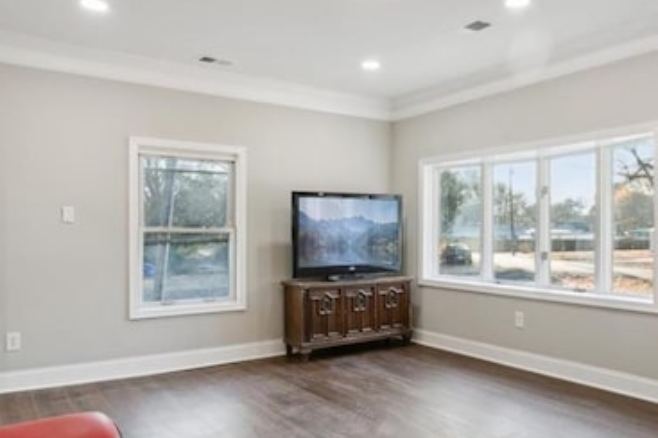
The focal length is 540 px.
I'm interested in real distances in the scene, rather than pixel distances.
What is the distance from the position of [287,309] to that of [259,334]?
36 centimetres

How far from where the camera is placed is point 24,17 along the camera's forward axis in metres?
3.87

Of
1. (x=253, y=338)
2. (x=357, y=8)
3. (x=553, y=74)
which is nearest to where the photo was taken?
(x=357, y=8)

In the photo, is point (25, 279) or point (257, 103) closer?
point (25, 279)

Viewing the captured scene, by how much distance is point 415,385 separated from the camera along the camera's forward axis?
13.2 ft

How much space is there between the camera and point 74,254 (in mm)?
4415

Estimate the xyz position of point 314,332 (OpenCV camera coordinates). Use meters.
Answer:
(-0.11, 1.04, 4.92)

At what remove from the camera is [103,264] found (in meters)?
4.51

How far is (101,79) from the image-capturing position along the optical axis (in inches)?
180

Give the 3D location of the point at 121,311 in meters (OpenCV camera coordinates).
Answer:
(-1.66, 0.76, 4.55)

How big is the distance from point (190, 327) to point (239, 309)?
1.49ft

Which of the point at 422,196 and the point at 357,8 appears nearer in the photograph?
the point at 357,8

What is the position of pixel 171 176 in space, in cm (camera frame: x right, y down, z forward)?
(-135, -36, 490)

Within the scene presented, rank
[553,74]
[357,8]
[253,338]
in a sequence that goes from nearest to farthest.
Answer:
[357,8] → [553,74] → [253,338]

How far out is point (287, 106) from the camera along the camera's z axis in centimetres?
539

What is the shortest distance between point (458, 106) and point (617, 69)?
1.66 m

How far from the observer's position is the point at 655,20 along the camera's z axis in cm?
342

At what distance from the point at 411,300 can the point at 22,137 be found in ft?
12.2

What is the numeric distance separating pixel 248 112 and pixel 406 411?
3112mm

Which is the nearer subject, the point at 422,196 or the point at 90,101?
the point at 90,101

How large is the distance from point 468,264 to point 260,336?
215 centimetres

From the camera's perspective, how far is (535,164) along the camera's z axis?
457cm

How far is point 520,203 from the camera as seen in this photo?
15.6 ft
